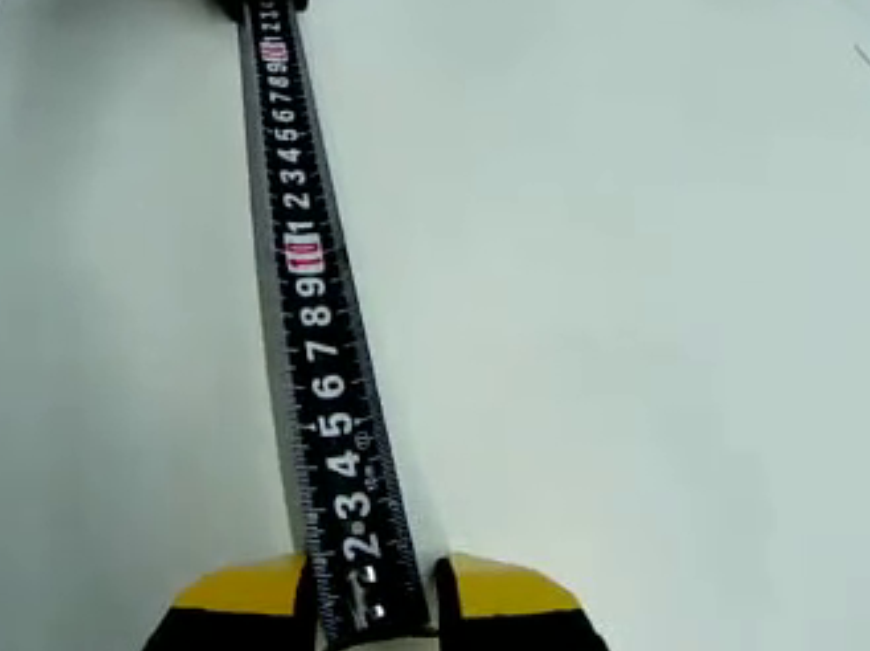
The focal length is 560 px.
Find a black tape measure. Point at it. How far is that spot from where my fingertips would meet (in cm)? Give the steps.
Where the fingertips would meet: at (374, 553), depth ≈ 12.5 cm
Black tape measure: at (334, 445), depth ≈ 13.3 cm
Ahead = object depth - fingertip depth = 13.3 - 12.5 = 0.8 cm
Right of the fingertips ≈ -1.0 cm
Down from the fingertips ≈ -2.5 cm
Total distance = sqrt(ahead^2 + right^2 + down^2) = sqrt(0.8^2 + (-1.0)^2 + (-2.5)^2) = 2.8 cm
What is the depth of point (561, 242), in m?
0.172
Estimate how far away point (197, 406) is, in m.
0.147
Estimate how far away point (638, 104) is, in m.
0.205
